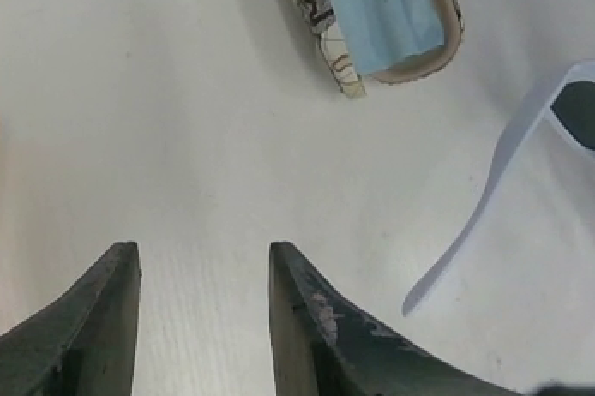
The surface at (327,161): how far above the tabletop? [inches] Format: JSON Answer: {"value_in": 0.0}
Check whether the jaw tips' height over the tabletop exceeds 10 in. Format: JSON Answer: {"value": false}
